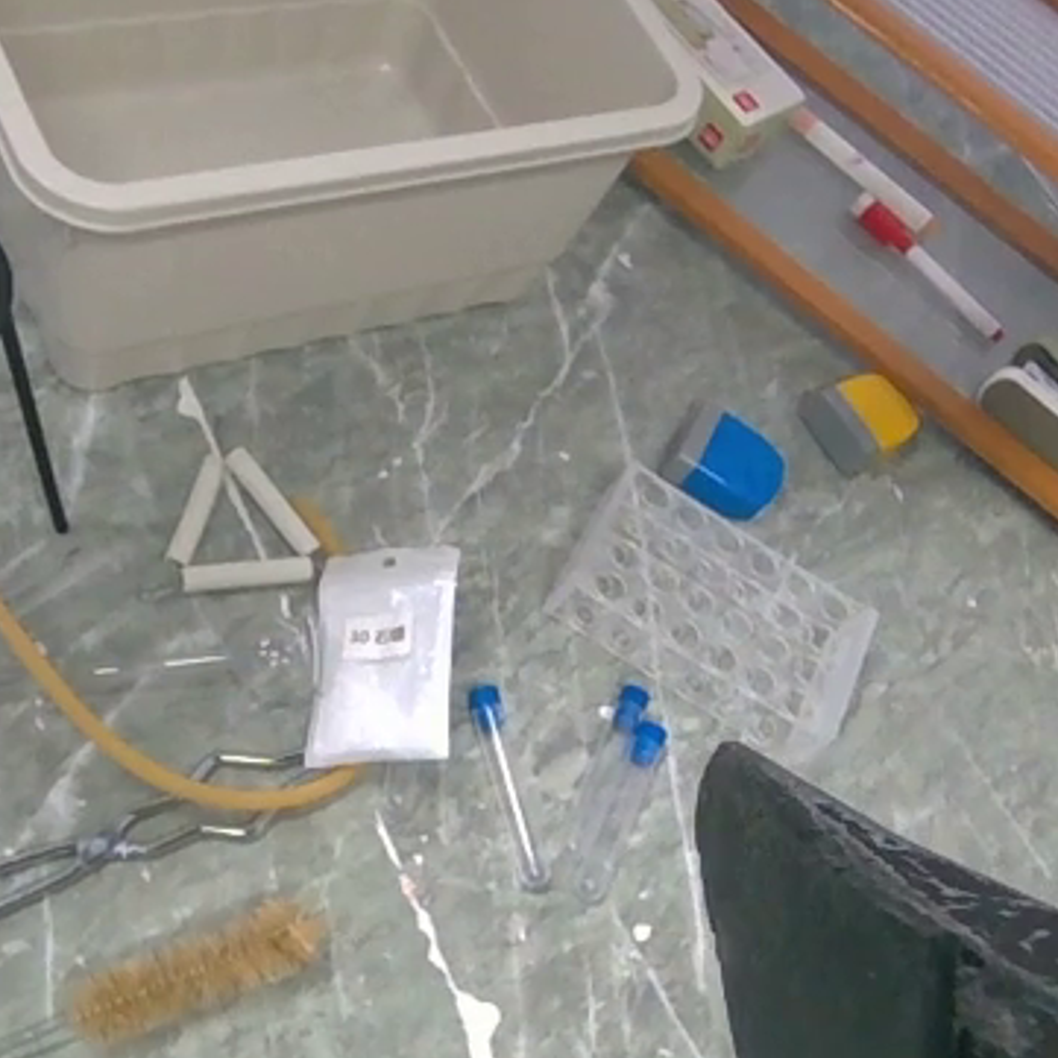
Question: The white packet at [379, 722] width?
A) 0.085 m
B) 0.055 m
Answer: B) 0.055 m

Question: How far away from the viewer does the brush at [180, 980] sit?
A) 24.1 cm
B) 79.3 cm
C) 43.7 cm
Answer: C) 43.7 cm

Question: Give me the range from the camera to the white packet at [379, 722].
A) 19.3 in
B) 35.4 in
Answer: A) 19.3 in

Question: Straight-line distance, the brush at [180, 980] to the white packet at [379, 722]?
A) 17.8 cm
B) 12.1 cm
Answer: B) 12.1 cm

